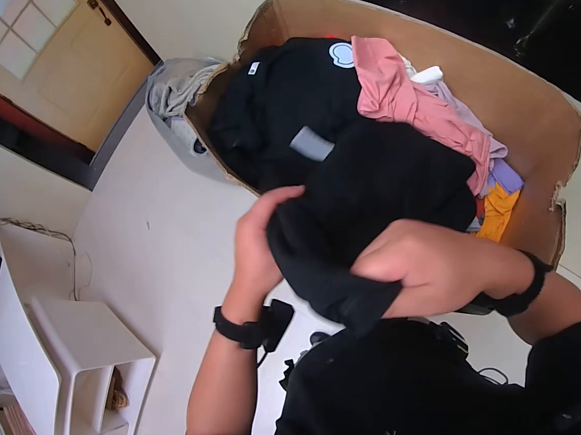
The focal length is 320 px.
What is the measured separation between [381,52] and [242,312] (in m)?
0.61

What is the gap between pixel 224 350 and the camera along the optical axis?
0.34m

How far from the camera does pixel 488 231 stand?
0.73 m

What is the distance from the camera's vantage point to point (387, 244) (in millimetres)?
208

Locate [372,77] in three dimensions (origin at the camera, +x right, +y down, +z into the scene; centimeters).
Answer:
(15.4, -28.7, 58.7)

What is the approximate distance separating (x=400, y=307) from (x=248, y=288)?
7.55 inches

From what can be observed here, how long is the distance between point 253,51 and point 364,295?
2.447 feet

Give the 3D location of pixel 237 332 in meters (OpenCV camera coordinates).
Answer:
(-0.066, 0.130, 0.347)

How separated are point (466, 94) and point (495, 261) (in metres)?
0.63

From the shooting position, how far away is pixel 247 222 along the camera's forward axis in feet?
1.14

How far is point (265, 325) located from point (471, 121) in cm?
65.7

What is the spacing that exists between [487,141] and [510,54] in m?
0.23

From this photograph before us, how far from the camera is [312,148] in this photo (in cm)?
58.3

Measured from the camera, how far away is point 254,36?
0.71m

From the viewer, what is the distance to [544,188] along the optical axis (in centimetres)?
64.8

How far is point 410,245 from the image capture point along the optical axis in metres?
0.20

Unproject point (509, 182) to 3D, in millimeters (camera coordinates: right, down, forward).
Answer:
(589, -101, 709)

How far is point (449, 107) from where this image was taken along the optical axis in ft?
1.98
